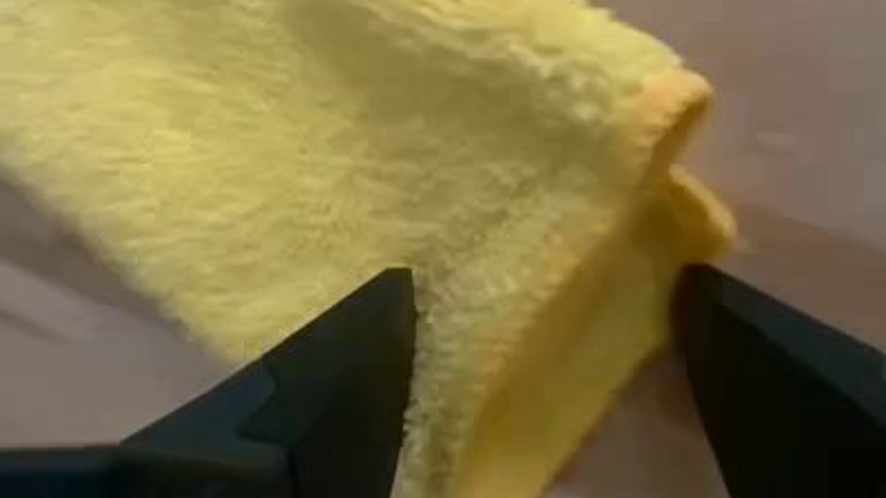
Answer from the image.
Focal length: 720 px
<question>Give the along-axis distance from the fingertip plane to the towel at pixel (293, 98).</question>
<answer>Still 2.6 cm.</answer>
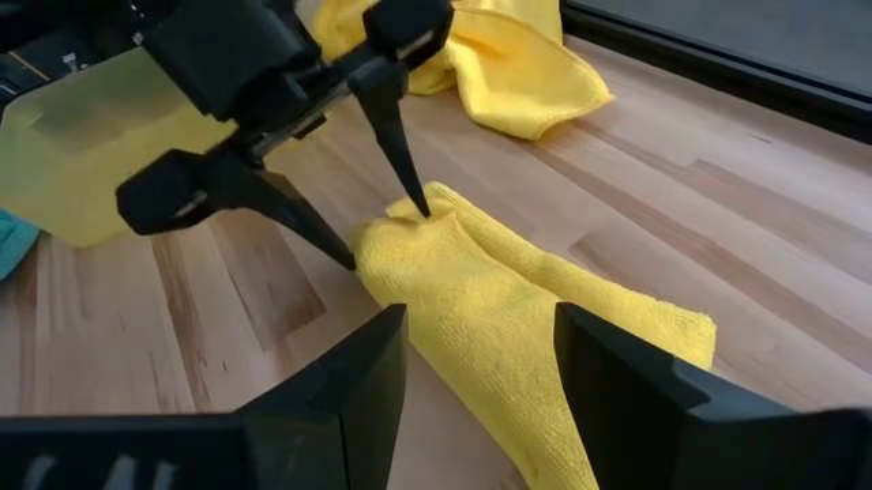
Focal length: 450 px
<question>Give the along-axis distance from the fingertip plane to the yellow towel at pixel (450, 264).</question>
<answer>Still 13.4 cm.</answer>
